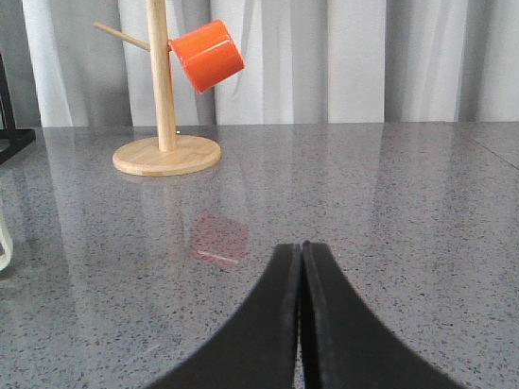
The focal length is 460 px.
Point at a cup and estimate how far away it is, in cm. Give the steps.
Position in the image: (206, 51)
Edge pixels: (194, 30), (221, 81)
Span in pixels = √((221 − 194)² + (81 − 30)²) = 58 px
Physical span ≈ 6.7 cm
Depth = focal length × physical span ÷ span in pixels = 460 × 6.7 ÷ 58 = 53.1 cm
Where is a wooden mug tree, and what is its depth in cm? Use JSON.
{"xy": [171, 153], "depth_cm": 59.7}
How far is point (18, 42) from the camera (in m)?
0.725
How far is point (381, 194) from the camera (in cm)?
50.7
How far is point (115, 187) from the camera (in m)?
0.514
